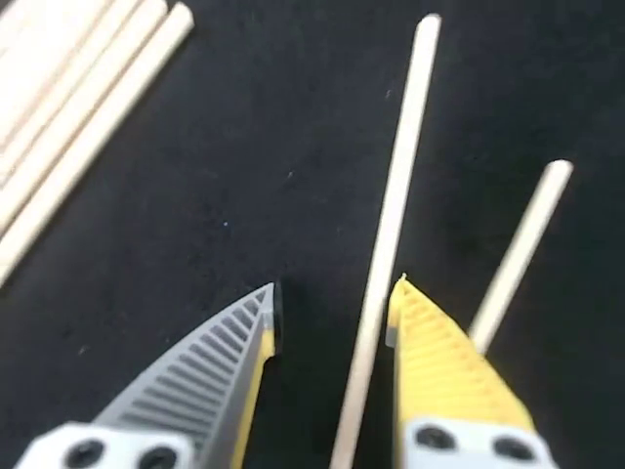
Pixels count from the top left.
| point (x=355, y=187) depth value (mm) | 133 |
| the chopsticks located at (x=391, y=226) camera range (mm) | 135 |
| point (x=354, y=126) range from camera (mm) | 132 |
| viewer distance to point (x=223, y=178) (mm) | 127 |
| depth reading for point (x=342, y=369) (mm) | 135 |
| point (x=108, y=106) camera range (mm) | 120 |
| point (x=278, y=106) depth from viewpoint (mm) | 128 |
